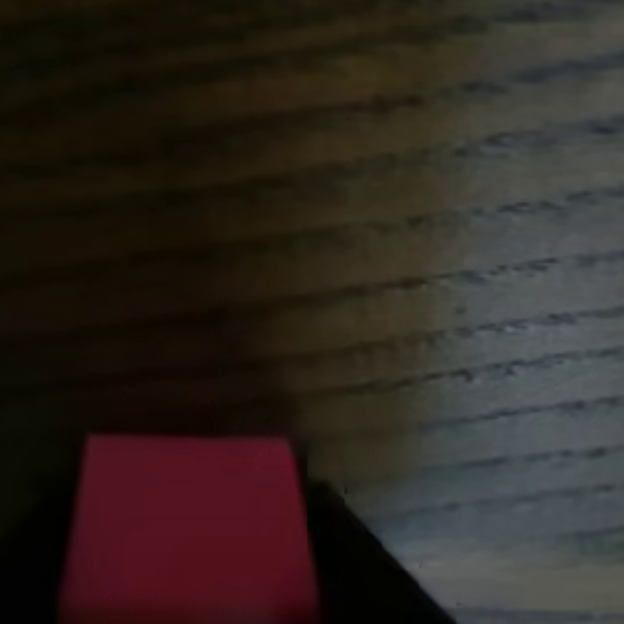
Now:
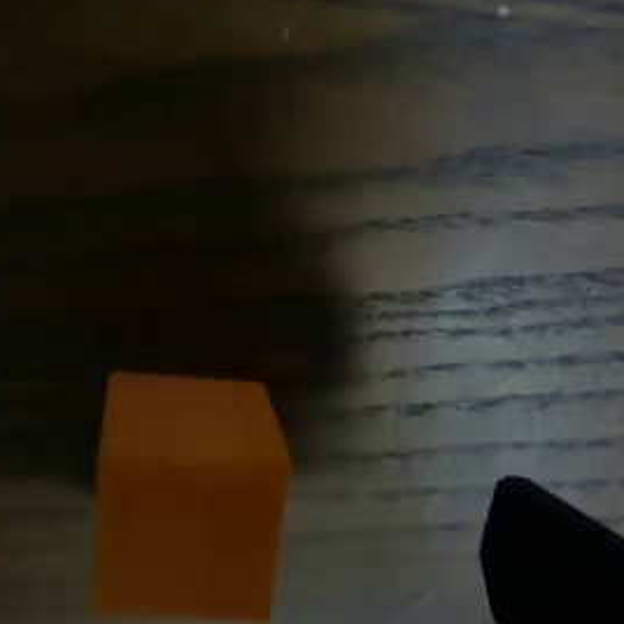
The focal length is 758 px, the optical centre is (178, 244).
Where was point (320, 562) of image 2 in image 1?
out of view
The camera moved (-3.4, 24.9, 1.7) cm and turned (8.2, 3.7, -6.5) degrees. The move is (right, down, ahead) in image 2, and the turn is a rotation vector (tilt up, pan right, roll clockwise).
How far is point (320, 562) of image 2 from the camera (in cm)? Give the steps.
In image 1: out of view, so can't triangulate
Depth by eye ≈ 13.3 cm
